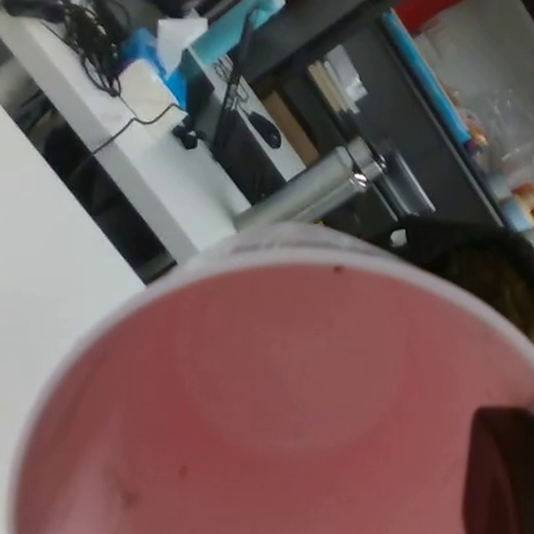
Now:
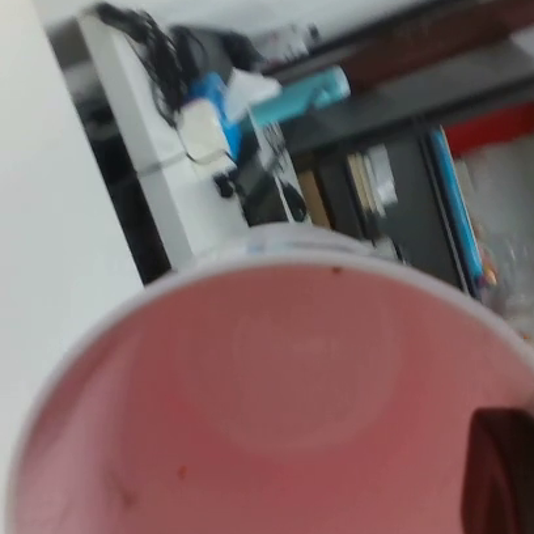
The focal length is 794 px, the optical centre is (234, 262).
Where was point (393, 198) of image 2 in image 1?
[362, 92]
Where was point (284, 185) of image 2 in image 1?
[249, 114]
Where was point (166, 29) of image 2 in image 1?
[80, 0]
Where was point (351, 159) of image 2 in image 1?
[311, 68]
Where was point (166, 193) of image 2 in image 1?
[128, 163]
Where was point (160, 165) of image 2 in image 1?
[113, 138]
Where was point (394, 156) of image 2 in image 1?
[352, 51]
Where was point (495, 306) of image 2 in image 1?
[493, 167]
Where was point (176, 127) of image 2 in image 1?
[118, 95]
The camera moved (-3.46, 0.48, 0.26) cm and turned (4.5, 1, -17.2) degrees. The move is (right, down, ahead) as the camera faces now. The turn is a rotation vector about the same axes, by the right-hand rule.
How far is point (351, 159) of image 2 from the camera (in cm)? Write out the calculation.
In image 1: (311, 68)
Lens distortion: small
Corrected for the turn = (311, 68) rotated by (-4.5, -1, 17.2) degrees = (340, 161)
Parallax in x = 340 - 351 = -11 px
Pixels from centre = 340 - 234 = 106 px
Depth = (focal length × move right - pixels from centre × move ahead) / parallax = (794 × (-3.46) - 106 × 0.26) / (-11) = (-2747.24 - 27.56) / (-11) = -2774.8 / (-11) = 252.3 cm
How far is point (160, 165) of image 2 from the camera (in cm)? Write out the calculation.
In image 1: (113, 138)
Lens distortion: small
Corrected for the turn = (113, 138) rotated by (-4.5, -1, 17.2) degrees = (133, 168)
Parallax in x = 133 - 160 = -27 px
Pixels from centre = 133 - 234 = -101 px
Depth = (focal length × move right - pixels from centre × move ahead) / parallax = (794 × (-3.46) - (-101) × 0.26) / (-27) = (-2747.24 - (-26.26)) / (-27) = -2720.98 / (-27) = 100.8 cm
